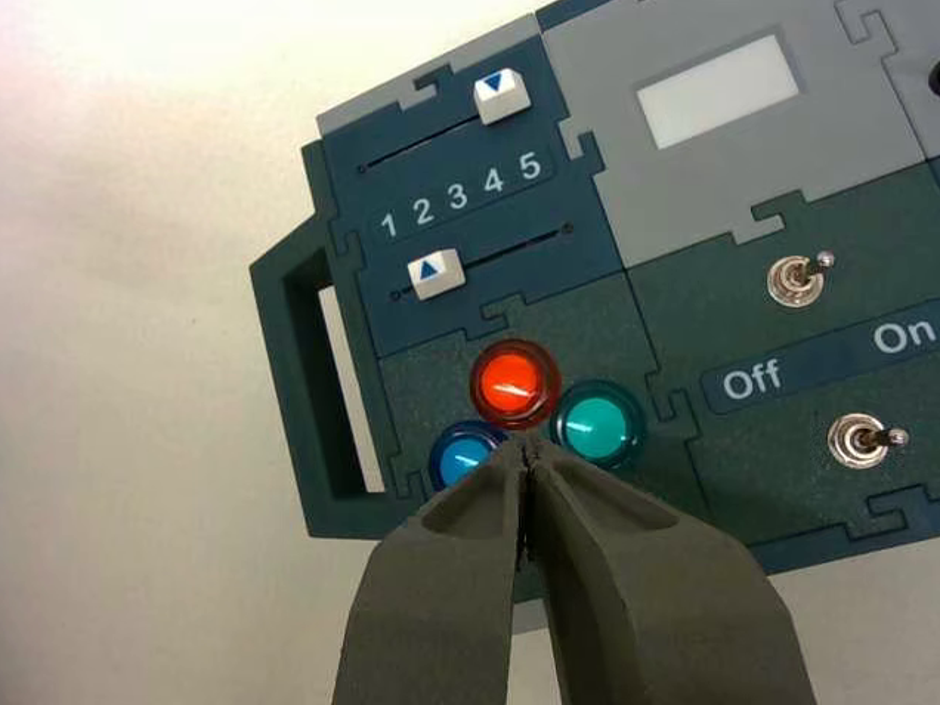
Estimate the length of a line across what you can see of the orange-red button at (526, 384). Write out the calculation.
Physical span ≈ 3.2 cm
Edge pixels: (470, 384), (560, 384)
Apparent span = 560 - 470 = 90 px
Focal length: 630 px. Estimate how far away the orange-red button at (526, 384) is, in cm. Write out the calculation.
Depth = focal length * physical span / apparent span = 630 * 3.2 / 90 = 22.4 cm
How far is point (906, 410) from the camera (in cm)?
18.8
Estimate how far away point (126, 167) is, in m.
0.408
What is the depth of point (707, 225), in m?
0.212
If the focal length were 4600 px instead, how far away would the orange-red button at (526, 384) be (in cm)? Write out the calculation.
Depth = focal length * physical span / apparent span = 4600 * 3.2 / 90 = 163.6 cm
